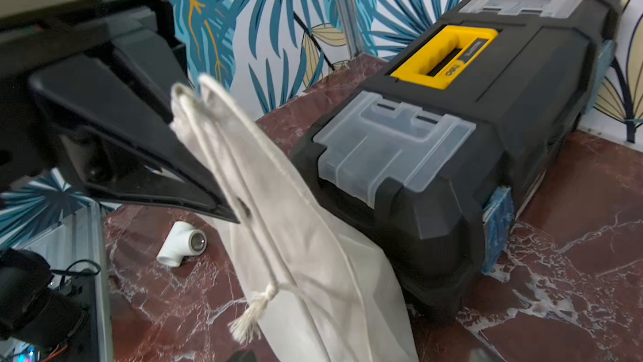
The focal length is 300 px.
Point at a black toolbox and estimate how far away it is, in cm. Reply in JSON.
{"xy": [471, 118], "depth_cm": 25.8}
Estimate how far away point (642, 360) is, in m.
0.273
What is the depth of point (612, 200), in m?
0.377
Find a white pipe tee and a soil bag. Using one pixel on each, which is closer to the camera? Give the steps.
White pipe tee: pixel (181, 247), depth ≈ 46.7 cm
Soil bag: pixel (310, 264), depth ≈ 13.7 cm
Comparison: 13.7 < 46.7
Closer to the camera: soil bag
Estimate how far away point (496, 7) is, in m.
0.381
